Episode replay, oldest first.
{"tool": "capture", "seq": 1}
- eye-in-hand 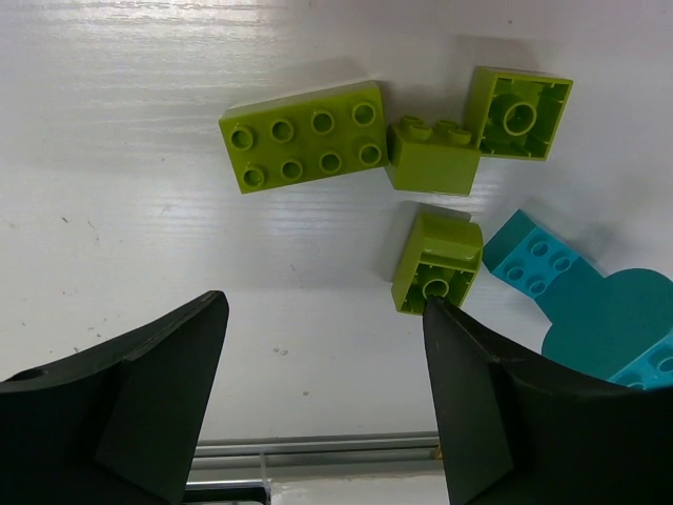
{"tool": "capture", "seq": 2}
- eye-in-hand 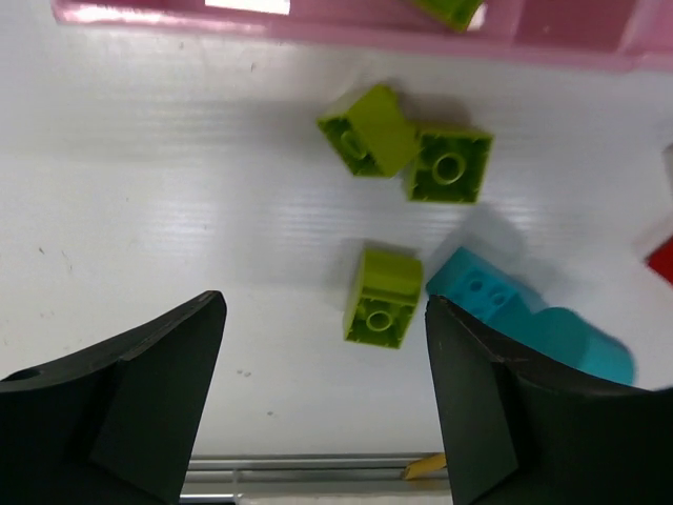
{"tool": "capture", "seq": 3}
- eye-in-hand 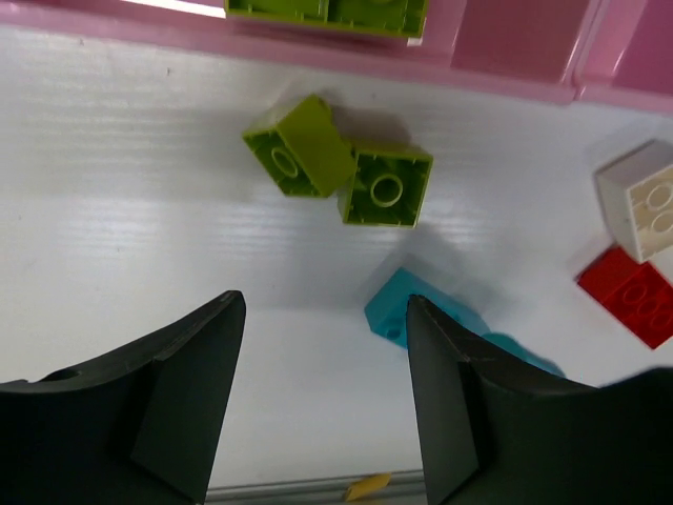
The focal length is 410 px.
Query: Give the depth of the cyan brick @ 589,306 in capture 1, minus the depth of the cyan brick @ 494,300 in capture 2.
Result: -2.9 centimetres.
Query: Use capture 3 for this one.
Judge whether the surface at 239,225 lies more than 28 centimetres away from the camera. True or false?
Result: False.
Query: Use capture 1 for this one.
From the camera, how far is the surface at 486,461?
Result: 8.3 centimetres.
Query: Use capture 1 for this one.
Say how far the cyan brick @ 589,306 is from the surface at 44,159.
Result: 25.0 centimetres.
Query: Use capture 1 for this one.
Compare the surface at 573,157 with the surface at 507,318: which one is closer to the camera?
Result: The surface at 573,157.
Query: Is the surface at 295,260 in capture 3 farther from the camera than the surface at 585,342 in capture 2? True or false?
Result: True.
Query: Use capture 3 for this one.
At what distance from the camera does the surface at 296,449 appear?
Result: 27.2 centimetres.
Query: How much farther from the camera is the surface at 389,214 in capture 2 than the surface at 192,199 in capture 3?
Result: 3.1 centimetres.
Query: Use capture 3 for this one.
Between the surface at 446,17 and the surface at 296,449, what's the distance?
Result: 25.7 centimetres.
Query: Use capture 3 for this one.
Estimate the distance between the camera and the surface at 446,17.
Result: 15.4 centimetres.
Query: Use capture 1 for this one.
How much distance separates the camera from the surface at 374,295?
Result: 22.9 centimetres.
